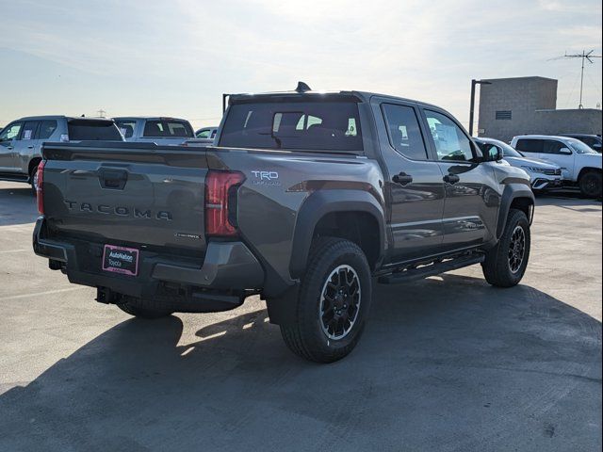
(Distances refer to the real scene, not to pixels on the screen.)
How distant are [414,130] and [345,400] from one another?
268cm

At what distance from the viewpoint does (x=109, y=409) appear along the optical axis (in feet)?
11.3

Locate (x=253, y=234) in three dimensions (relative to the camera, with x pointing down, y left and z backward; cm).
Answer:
(5, 28, -358)

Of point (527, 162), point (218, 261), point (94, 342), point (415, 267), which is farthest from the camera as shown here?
point (527, 162)

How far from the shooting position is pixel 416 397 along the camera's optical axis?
3.65 m

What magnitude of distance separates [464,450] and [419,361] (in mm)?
1280

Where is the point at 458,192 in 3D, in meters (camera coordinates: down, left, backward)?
(-0.31, -1.47, -5.65)

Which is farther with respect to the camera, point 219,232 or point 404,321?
point 404,321

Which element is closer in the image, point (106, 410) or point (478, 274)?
point (106, 410)

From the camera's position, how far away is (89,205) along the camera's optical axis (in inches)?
158

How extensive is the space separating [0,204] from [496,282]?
11374 millimetres

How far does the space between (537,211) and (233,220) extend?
1268 centimetres

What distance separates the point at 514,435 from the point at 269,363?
5.68ft

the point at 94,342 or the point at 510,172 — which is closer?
the point at 94,342

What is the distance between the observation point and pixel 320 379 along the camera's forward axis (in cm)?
398

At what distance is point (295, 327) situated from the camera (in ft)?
13.1

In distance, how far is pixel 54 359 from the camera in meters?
4.21

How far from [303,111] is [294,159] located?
1.37 meters

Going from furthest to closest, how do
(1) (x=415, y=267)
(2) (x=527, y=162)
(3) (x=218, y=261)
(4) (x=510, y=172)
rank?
(2) (x=527, y=162) → (4) (x=510, y=172) → (1) (x=415, y=267) → (3) (x=218, y=261)

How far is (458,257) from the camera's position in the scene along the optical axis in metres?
6.09

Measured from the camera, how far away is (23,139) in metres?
15.4

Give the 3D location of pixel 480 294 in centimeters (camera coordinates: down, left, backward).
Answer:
(72, -189, -635)

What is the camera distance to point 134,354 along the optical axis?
4363 mm
